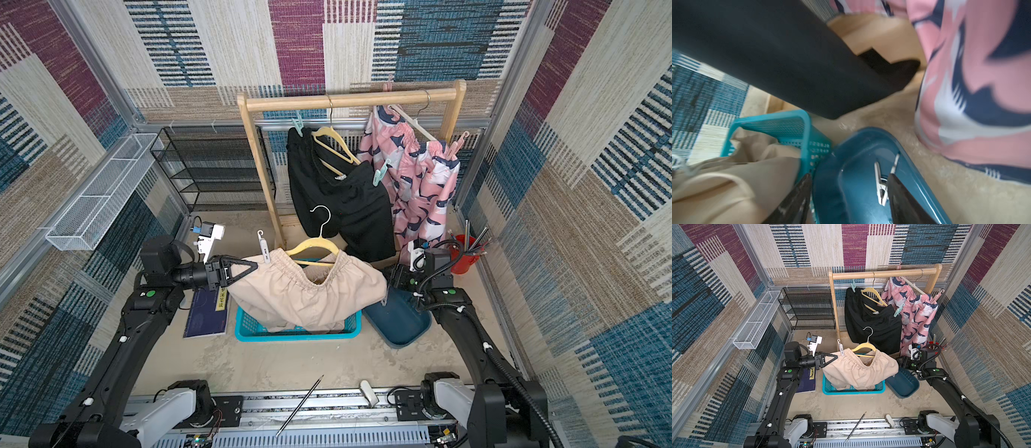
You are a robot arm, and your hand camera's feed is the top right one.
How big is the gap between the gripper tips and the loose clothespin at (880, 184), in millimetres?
145 mm
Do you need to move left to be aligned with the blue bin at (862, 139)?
no
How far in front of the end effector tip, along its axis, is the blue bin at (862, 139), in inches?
4.4 in
